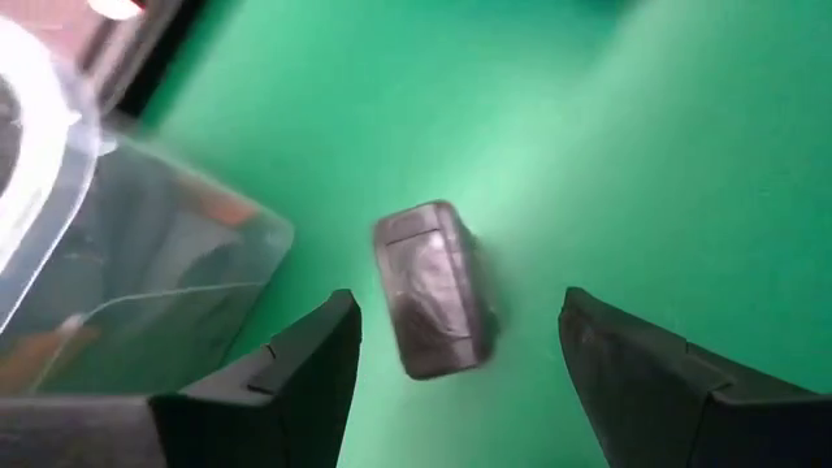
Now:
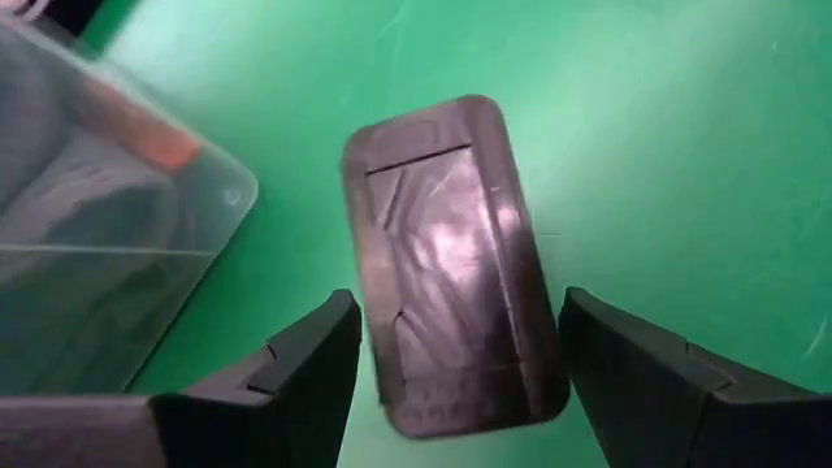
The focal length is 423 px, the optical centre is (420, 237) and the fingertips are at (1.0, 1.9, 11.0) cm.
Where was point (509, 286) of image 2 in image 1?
[464, 300]
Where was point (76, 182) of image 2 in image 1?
[188, 248]
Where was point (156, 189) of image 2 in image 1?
[230, 244]
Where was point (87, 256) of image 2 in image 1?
[194, 294]
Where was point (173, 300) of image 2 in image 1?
[237, 317]
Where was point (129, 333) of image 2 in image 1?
[211, 341]
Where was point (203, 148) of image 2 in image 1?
[255, 209]
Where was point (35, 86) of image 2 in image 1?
[152, 186]
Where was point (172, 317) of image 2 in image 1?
[234, 329]
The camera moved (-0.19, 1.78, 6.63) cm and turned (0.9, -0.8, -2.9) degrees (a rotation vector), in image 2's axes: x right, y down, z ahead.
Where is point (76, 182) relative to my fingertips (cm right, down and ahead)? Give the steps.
Same point in image 1: (188, 248)
Lens distortion: small
Without the rotation = (188, 248) rotated by (-0.9, 0.8, 2.9) degrees = (195, 243)
Parallax in x = 195 - 76 = 119 px
Pixels from centre = 195 - 420 = -225 px
Depth = (focal length * move right - pixels from centre * move ahead) / parallax = (423 * (-0.19) - (-225) * 6.63) / 119 = (-80.37 - (-1491.75)) / 119 = 1411.38 / 119 = 11.9 cm
Right of the camera ~ -9.9 cm
Down from the camera ~ -1.6 cm
Offset = (right, down, depth) - fingertips = (-9.9, -1.6, 11.9) - (1.0, 1.9, 11.0) = (-10.9, -3.5, 0.9) cm
Between the fingers? no
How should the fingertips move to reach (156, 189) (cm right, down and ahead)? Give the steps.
Same point in image 1: (230, 244)
Lens distortion: small
Without the rotation = (230, 244) rotated by (-0.9, 0.8, 2.9) degrees = (237, 241)
Parallax in x = 237 - 156 = 81 px
Pixels from centre = 237 - 420 = -183 px
Depth = (focal length * move right - pixels from centre * move ahead) / parallax = (423 * (-0.19) - (-183) * 6.63) / 81 = (-80.37 - (-1213.29)) / 81 = 1132.92 / 81 = 14.0 cm
Right of the camera = (x - centre x) * depth / focal length = (156 - 420) * 14.0 / 423 = -8.7 cm
Down from the camera = (y - centre y) * depth / focal length = (189 - 237) * 14.0 / 423 = -1.6 cm
Offset = (right, down, depth) - fingertips = (-8.7, -1.6, 14.0) - (1.0, 1.9, 11.0) = (-9.7, -3.5, 3.0) cm
Between the fingers? no
